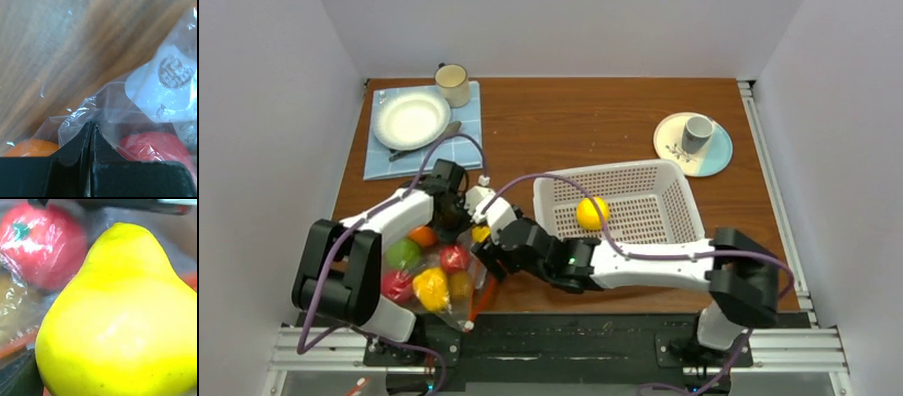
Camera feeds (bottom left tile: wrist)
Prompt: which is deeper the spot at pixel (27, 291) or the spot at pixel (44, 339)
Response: the spot at pixel (27, 291)

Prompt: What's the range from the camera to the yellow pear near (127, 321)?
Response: 111 mm

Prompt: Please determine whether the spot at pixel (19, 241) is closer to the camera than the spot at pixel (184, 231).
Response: yes

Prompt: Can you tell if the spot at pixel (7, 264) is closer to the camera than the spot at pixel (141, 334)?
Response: no

